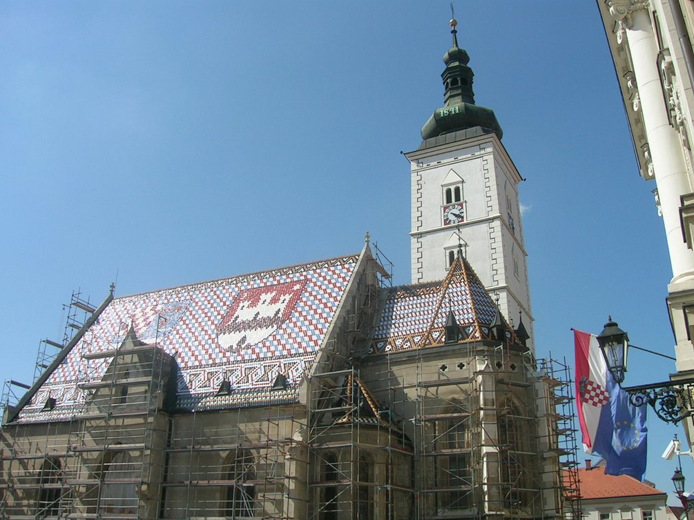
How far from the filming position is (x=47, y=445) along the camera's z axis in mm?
28779

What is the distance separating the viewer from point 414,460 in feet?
79.7

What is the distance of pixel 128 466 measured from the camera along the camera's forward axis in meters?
26.5

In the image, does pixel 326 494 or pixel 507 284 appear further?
pixel 507 284

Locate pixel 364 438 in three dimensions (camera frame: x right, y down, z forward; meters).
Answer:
(0.56, 5.83, 23.36)

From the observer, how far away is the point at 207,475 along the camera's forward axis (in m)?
25.5

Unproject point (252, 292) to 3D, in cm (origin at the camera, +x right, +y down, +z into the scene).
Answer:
(-427, 148, 3231)

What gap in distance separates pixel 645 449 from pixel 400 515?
11.2 metres

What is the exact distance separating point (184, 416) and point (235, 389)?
2.13 meters

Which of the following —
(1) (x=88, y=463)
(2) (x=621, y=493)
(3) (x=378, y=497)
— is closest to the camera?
(3) (x=378, y=497)

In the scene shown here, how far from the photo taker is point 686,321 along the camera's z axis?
441 inches

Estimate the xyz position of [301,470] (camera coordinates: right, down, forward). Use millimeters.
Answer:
(-1486, 6879, 23326)

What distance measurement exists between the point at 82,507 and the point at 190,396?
549 cm

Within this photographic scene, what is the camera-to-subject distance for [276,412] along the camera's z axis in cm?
2498

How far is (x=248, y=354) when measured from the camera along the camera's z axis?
28.6 m

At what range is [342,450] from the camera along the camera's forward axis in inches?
923

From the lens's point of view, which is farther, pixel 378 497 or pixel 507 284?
pixel 507 284

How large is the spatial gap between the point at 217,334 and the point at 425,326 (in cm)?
899

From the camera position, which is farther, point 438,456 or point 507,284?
point 507,284

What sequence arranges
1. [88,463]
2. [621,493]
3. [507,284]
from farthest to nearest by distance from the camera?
[621,493] > [507,284] > [88,463]

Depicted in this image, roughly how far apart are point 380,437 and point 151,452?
8554 millimetres

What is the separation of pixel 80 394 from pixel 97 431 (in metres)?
3.56

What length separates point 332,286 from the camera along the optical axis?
30.2 meters
